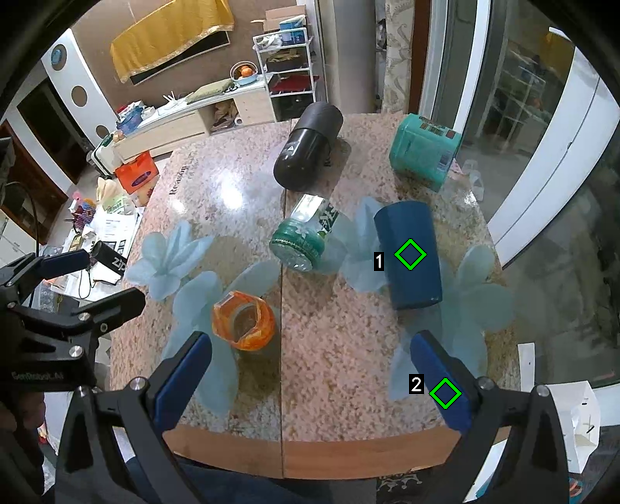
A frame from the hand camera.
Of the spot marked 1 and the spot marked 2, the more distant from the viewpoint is the spot marked 1.
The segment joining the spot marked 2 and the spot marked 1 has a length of nineteen centimetres.
